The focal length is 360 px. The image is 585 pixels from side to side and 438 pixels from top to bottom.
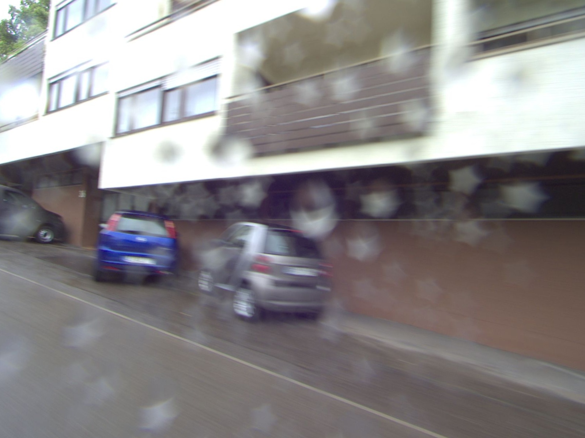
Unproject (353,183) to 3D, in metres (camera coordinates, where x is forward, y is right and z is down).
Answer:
(7.63, 1.25, -0.71)

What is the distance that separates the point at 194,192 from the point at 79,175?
289 inches

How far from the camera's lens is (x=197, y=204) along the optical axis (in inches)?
408

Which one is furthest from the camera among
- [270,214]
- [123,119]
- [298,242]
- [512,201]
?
[123,119]

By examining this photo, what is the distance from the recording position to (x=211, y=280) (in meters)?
7.05

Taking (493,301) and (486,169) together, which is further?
(486,169)

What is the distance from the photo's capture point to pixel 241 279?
5.95 metres

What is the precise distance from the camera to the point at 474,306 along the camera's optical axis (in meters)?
6.42

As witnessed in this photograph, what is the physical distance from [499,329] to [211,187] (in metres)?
7.02

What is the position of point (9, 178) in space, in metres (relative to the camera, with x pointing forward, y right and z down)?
(17.11, -13.97, -1.93)

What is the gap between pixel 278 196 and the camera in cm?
919

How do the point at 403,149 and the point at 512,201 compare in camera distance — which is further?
the point at 512,201

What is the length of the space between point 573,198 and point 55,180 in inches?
682

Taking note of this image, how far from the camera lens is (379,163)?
5718 millimetres

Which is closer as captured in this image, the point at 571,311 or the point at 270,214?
the point at 571,311

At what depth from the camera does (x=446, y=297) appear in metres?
6.63

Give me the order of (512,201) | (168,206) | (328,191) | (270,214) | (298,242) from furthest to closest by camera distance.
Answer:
(168,206) > (270,214) > (328,191) > (512,201) > (298,242)

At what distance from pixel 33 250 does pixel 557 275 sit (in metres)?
12.2

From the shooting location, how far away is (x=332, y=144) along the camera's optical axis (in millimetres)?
6171

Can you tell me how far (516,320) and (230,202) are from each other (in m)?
6.86

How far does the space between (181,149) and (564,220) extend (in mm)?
7365

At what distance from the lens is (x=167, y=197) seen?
36.1 feet

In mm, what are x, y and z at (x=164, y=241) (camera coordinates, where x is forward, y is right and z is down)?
(7087, -2566, 432)
